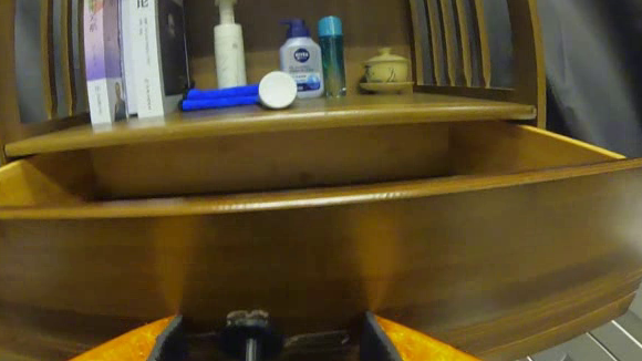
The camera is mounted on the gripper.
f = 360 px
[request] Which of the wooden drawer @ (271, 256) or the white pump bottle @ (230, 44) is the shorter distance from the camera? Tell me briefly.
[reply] The nearer one is the wooden drawer.
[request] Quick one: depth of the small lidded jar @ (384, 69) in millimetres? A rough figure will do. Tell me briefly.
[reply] Estimated at 551mm.
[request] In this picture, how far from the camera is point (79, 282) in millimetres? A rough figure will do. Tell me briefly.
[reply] About 127mm from the camera.
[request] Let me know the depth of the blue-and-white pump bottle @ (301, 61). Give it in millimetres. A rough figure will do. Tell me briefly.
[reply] I'd estimate 522mm.
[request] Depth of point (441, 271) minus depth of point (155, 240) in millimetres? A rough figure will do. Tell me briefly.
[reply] Approximately 21mm.
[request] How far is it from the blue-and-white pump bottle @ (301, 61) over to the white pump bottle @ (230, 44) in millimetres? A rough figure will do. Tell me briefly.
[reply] Somewhere around 113mm.
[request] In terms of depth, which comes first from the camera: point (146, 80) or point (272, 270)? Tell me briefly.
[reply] That's point (272, 270).
